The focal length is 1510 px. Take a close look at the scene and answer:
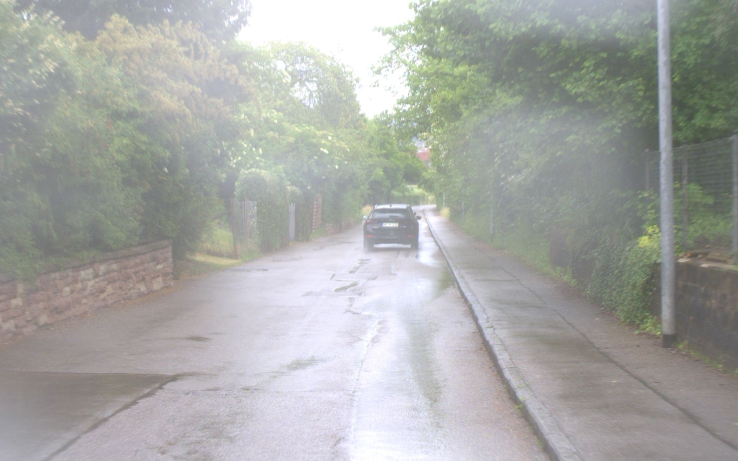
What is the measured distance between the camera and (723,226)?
15.5 metres

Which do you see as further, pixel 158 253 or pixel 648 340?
pixel 158 253

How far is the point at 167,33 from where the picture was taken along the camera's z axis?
2346 centimetres

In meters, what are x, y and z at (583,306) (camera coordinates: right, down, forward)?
(2.90, 1.02, 20.47)

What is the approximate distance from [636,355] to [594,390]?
2.70 m

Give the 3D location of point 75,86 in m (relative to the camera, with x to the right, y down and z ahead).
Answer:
(-2.97, -1.45, 15.23)

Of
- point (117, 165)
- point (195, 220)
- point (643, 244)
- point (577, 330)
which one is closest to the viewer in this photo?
point (577, 330)

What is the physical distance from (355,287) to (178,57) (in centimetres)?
717

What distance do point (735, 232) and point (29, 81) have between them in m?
7.28

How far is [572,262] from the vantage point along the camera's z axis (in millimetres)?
26399

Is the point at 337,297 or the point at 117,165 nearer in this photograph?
the point at 117,165

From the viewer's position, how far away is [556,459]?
29.8 ft

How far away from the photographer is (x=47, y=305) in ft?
56.3

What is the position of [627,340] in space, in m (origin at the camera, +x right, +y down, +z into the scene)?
(2.62, 1.11, 15.30)

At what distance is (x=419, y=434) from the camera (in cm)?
1034

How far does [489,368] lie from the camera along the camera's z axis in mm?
14583

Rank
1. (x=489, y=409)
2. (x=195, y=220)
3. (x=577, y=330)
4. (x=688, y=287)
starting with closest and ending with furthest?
1. (x=489, y=409)
2. (x=688, y=287)
3. (x=577, y=330)
4. (x=195, y=220)

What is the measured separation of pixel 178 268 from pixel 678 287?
41.8 feet

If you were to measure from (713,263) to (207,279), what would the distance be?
16687 millimetres

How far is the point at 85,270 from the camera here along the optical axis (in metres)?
18.8

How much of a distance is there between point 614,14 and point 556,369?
617 cm

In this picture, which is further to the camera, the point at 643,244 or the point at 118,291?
the point at 118,291

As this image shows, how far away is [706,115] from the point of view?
1788 cm
